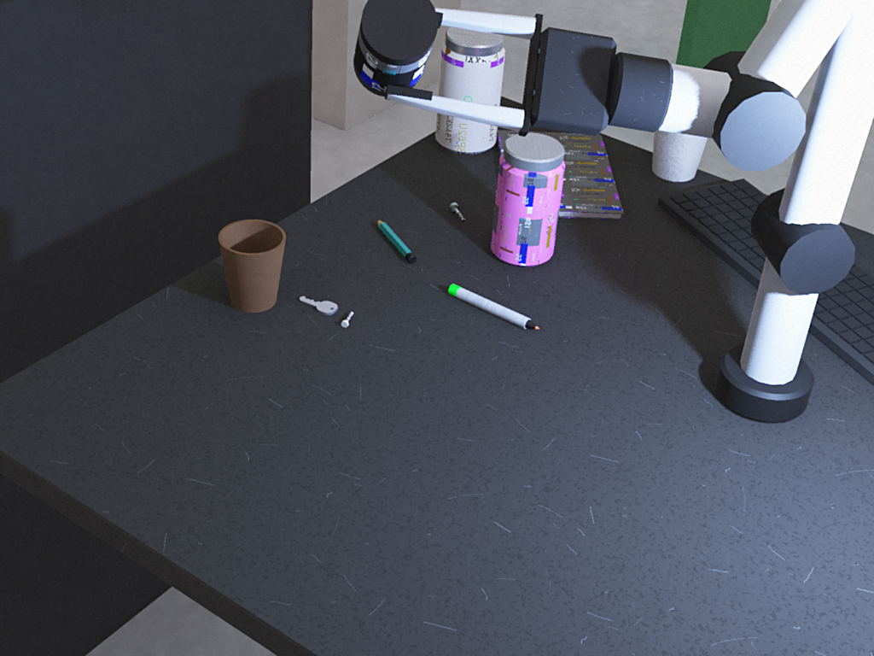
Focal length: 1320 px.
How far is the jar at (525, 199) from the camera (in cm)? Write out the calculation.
Actual size ≈ 6.9 cm
Edges: (496, 196), (559, 203)
Size in the image = sqrt((559 - 496)^2 + (203 - 196)^2) = 63 px
Distance = focal length * actual size / size in the image = 1320 * 6.9 / 63 = 144.6 cm
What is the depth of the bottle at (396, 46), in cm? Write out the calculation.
Actual size ≈ 5.4 cm
Edges: (358, 39), (429, 52)
Size in the image = sqrt((429 - 358)^2 + (52 - 39)^2) = 72 px
Distance = focal length * actual size / size in the image = 1320 * 5.4 / 72 = 99.0 cm
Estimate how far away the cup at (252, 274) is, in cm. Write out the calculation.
Actual size ≈ 9.6 cm
Edges: (252, 219), (252, 312)
Size in the image = 312 - 219 = 93 px
Distance = focal length * actual size / size in the image = 1320 * 9.6 / 93 = 136.3 cm
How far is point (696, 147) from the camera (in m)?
1.628
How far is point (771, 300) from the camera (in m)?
1.223
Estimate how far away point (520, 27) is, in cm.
103.8
